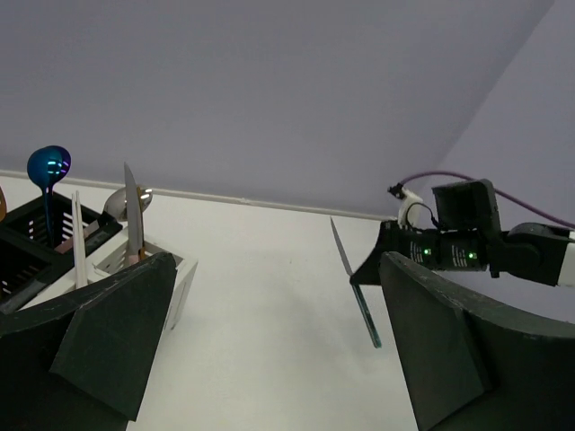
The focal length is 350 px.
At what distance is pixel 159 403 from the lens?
0.433 metres

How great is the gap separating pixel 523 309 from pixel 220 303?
0.711 meters

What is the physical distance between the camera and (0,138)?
631 millimetres

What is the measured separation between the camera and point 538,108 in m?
0.826

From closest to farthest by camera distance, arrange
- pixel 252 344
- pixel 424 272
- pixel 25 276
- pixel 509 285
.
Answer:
pixel 424 272, pixel 25 276, pixel 252 344, pixel 509 285

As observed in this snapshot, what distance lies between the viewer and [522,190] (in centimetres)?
84.7

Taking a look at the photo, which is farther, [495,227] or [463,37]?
[463,37]

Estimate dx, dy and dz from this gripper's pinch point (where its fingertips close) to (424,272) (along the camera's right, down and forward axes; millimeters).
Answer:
(50, 1, -35)

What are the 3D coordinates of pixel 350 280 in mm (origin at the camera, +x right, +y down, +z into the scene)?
(101, 100, 585)

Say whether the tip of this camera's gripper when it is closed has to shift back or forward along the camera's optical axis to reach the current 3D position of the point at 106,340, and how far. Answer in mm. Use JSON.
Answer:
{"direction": "back", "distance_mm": 56}

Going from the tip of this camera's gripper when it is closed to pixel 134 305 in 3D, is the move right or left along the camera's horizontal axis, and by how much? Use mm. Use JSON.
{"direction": "left", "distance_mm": 43}

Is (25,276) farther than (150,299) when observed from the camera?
Yes

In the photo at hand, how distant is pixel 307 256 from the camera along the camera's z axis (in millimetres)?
790

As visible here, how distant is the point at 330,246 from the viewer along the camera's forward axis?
0.860 meters

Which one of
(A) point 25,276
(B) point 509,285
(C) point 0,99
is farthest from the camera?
(B) point 509,285

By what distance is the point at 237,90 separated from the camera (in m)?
0.715

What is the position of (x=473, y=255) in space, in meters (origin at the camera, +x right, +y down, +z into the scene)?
(0.241, 0.046, 0.457)

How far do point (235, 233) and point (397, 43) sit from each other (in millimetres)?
544

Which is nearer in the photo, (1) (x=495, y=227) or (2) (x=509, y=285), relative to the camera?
(1) (x=495, y=227)

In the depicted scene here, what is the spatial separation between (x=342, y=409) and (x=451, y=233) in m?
0.305

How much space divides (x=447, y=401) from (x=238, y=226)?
71.3 cm

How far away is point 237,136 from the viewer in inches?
30.84

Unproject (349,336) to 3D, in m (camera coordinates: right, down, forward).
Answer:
(0.110, 0.213, 0.646)

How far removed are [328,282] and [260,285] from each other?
161mm

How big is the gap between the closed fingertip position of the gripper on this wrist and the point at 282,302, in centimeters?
51.9

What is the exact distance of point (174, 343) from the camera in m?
0.503

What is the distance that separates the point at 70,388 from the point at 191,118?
70.6 cm
